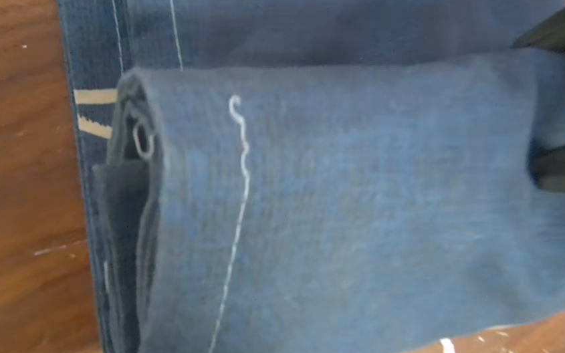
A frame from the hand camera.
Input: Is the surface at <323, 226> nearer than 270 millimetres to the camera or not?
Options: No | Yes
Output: Yes
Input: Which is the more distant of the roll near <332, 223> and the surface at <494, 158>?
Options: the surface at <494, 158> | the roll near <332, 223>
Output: the surface at <494, 158>
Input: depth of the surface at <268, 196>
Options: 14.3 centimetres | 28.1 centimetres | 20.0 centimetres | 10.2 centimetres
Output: 10.2 centimetres
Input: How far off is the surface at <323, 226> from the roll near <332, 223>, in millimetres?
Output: 3 millimetres
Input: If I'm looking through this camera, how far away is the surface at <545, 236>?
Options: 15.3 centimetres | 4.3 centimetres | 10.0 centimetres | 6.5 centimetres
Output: 15.3 centimetres
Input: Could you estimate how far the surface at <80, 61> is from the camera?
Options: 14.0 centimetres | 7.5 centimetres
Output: 14.0 centimetres
